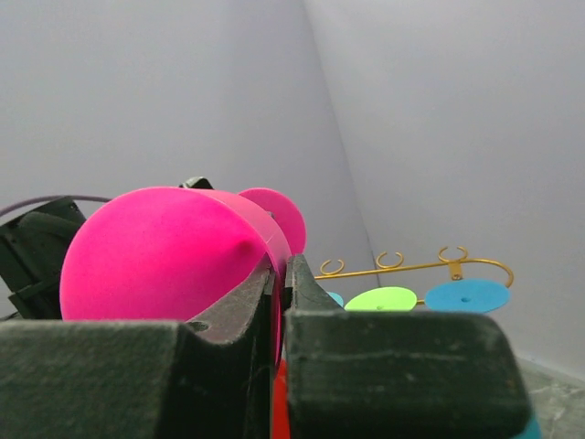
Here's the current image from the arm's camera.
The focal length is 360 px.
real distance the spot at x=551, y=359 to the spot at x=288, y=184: 618 mm.
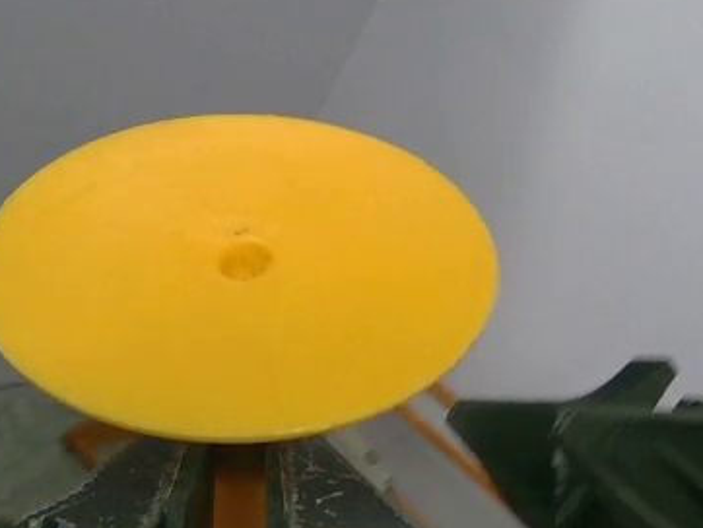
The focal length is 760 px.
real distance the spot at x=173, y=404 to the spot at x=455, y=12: 878 mm.
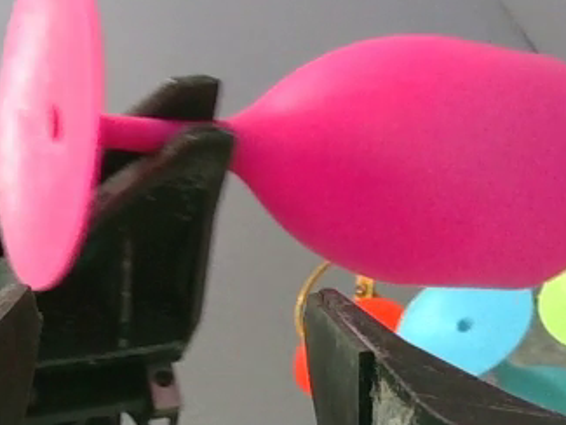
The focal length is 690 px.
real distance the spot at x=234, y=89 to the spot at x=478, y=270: 523 mm.
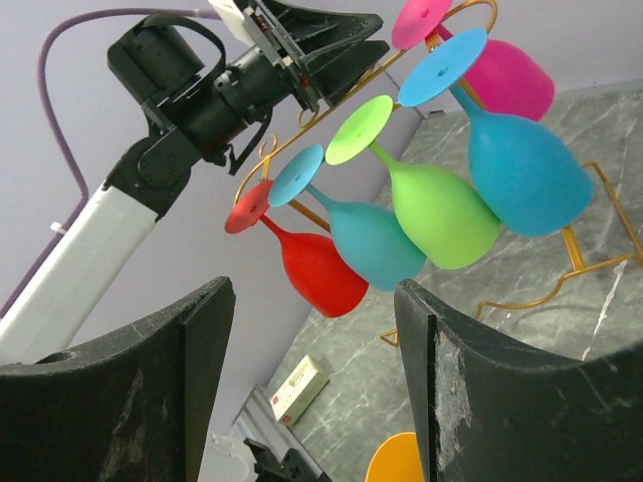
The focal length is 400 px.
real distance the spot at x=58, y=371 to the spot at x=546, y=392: 69 mm.
